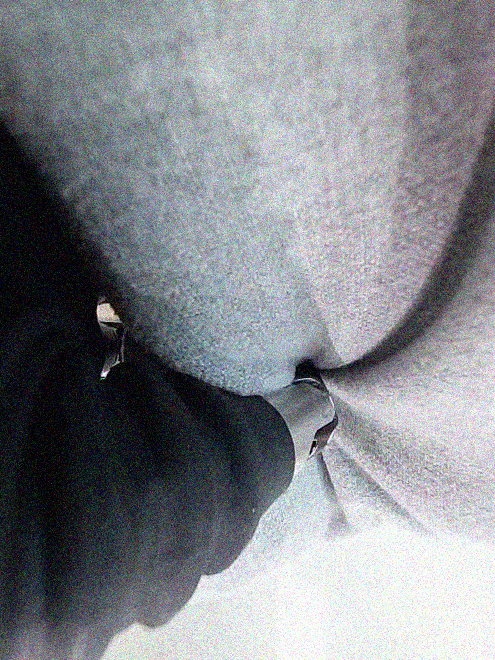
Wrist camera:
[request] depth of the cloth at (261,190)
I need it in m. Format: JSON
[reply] {"value_m": 0.05}
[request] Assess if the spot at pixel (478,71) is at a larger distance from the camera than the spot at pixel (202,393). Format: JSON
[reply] {"value": false}
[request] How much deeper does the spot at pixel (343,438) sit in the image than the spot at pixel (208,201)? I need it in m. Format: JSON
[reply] {"value_m": 0.05}
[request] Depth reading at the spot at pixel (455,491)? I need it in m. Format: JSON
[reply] {"value_m": 0.08}
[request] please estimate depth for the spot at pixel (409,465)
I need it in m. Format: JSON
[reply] {"value_m": 0.09}
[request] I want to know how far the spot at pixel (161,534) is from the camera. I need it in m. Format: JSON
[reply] {"value_m": 0.05}
